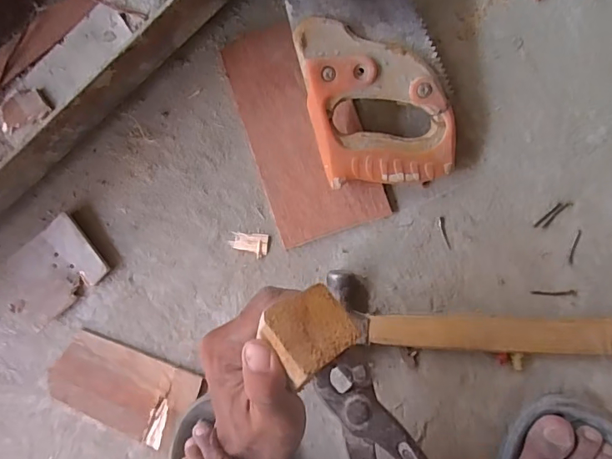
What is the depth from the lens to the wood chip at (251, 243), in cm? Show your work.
Opposite edges: (227, 242), (268, 247)
Physical span across the view ≈ 3.9 cm
Apparent span = √((268 − 227)² + (247 − 242)²) = 41 px
Focal length ≈ 480 px
Distance = focal length × physical span ÷ apparent span = 480 × 3.9 ÷ 41 = 45.7 cm
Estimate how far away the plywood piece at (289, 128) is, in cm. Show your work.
Opposite edges: (269, 27), (338, 232)
Physical span across the view ≈ 19.7 cm
Apparent span = √((338 − 269)² + (232 − 27)²) = 216 px
Distance = focal length × physical span ÷ apparent span = 480 × 19.7 ÷ 216 = 43.8 cm
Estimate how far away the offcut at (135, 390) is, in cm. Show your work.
Opposite edges: (61, 354), (182, 416)
Physical span across the view ≈ 13.4 cm
Apparent span = √((182 − 61)² + (416 − 354)²) = 136 px
Distance = focal length × physical span ÷ apparent span = 480 × 13.4 ÷ 136 = 47.3 cm
